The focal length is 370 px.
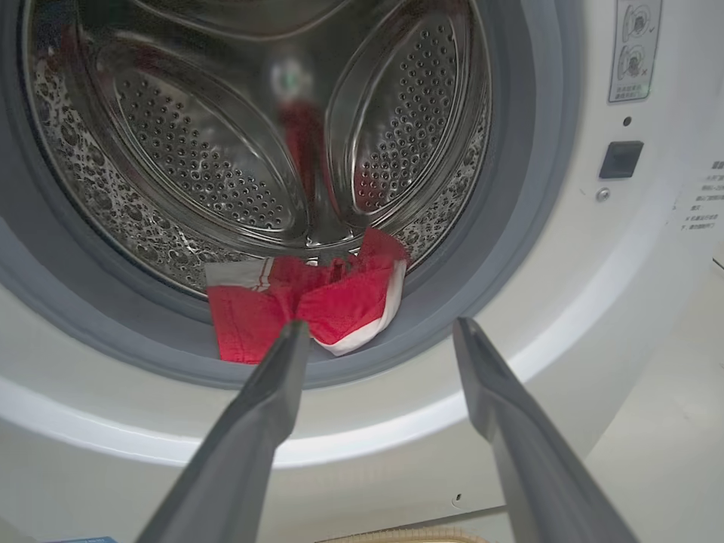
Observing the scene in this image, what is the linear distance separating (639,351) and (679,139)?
173 mm

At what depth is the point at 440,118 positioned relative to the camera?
478 mm

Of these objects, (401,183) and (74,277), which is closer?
(74,277)

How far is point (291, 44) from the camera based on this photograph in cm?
38.7

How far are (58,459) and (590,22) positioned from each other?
0.410 meters

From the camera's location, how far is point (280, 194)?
1.725 feet

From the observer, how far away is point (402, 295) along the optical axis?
10.97 inches

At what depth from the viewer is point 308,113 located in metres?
0.452

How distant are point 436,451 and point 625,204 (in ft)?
0.808

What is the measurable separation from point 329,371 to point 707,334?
84.1cm

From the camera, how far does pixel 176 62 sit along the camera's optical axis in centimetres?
39.8

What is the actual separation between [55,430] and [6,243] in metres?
0.136

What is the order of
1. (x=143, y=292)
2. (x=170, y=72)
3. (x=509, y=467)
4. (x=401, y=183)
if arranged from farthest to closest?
1. (x=401, y=183)
2. (x=170, y=72)
3. (x=143, y=292)
4. (x=509, y=467)

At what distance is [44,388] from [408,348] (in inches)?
9.52

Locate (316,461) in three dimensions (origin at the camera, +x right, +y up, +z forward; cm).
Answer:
(-3.7, -15.7, 30.6)

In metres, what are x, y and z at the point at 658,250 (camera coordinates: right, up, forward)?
(0.184, 0.013, 0.221)

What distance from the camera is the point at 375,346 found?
26.2 centimetres

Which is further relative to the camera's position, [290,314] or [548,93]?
[290,314]

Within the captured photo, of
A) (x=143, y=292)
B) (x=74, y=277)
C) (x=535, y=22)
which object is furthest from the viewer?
(x=143, y=292)

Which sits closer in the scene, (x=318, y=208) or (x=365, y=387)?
(x=365, y=387)

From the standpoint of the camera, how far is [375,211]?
0.553m

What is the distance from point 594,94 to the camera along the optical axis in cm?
17.7

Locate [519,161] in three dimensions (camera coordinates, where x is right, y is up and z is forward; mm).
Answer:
(86, 59, 197)
